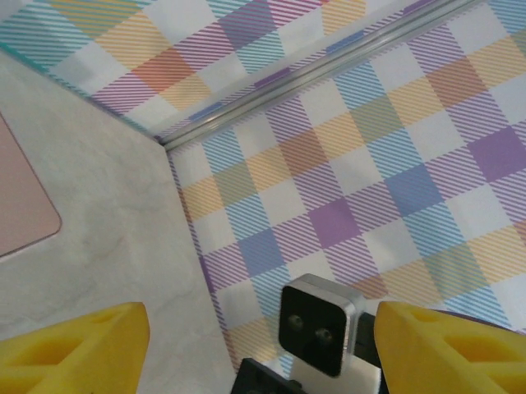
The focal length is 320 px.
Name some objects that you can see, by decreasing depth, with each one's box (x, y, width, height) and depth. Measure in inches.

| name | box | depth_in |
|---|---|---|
| plaid tablecloth | [170, 0, 356, 372] | 26.8 |
| pink flat panel | [0, 114, 61, 142] | 9.6 |

